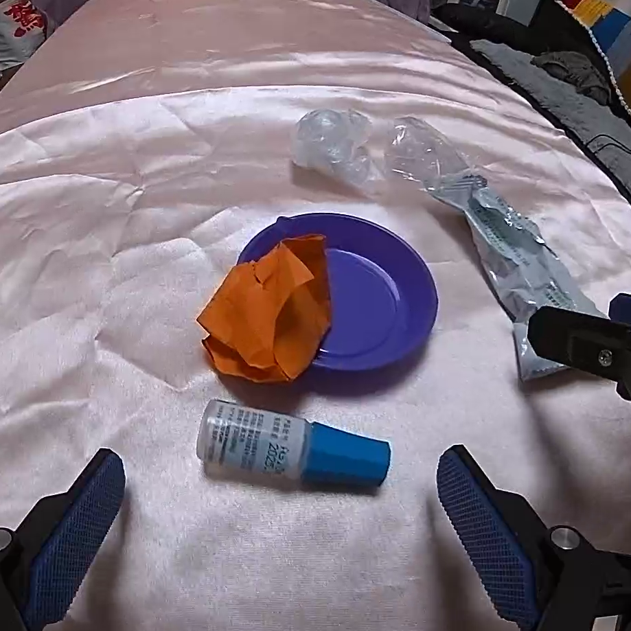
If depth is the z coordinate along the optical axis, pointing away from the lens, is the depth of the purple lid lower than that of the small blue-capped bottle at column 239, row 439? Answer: no
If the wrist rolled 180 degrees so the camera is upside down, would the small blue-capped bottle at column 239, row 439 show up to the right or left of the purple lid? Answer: right
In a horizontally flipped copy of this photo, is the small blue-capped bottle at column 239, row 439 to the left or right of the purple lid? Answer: right
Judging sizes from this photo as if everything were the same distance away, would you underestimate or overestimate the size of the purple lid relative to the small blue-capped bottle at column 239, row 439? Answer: underestimate
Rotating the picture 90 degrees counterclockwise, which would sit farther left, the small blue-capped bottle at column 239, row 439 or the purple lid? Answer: the purple lid
